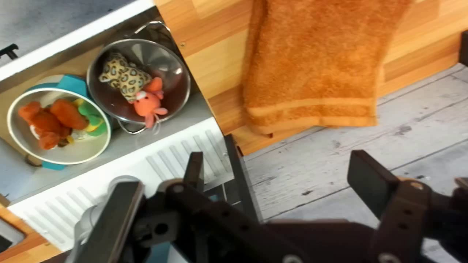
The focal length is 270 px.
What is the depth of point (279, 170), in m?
0.356
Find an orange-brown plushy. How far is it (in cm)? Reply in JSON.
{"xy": [48, 122], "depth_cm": 34.8}
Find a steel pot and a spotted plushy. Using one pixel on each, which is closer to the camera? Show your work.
Steel pot: pixel (170, 73), depth ≈ 40.2 cm
Spotted plushy: pixel (126, 76), depth ≈ 36.4 cm
Comparison: 36.4 < 40.2
Answer: spotted plushy
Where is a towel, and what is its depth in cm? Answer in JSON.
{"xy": [321, 61], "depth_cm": 31.6}
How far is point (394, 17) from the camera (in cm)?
29.3
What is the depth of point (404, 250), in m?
0.072
